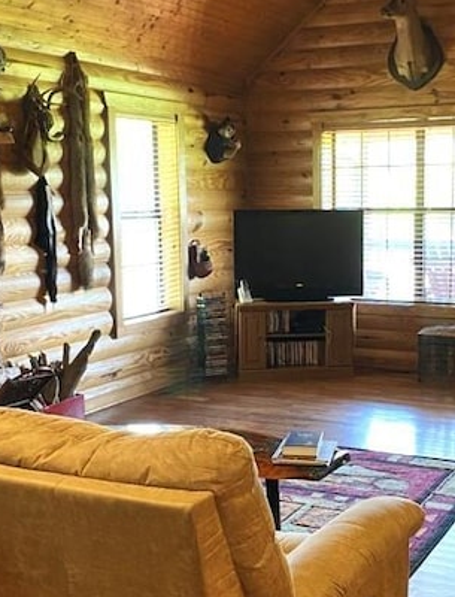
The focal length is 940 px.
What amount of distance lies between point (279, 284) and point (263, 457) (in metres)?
4.06

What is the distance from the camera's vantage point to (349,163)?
786 centimetres

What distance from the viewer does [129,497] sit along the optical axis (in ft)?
5.96

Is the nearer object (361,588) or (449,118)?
(361,588)

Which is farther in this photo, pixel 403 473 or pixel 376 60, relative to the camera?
pixel 376 60

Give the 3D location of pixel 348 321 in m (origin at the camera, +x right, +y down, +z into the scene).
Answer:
(0.97, 0.18, 7.49)

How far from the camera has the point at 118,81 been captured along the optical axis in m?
6.67

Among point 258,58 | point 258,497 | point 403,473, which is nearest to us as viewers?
point 258,497

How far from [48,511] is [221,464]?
0.37 meters

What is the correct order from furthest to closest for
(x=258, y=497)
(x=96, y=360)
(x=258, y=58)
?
(x=258, y=58) > (x=96, y=360) > (x=258, y=497)

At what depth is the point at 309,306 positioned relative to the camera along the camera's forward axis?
7485mm

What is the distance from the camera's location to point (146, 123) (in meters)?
7.09

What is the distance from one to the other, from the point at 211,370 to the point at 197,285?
717 mm

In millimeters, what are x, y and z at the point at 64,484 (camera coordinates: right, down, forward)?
(-321, 368, 1902)

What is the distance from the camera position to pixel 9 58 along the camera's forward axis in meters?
5.74

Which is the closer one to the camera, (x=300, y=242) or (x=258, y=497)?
(x=258, y=497)

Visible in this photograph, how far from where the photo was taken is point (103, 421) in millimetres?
6366

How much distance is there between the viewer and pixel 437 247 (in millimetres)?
7535

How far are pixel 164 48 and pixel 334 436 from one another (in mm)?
3123

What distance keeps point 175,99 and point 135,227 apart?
1.11 meters

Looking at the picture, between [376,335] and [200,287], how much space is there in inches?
59.4

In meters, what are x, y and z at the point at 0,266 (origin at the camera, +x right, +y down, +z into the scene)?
(-1.35, -0.19, 5.77)

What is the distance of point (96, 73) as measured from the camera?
255 inches
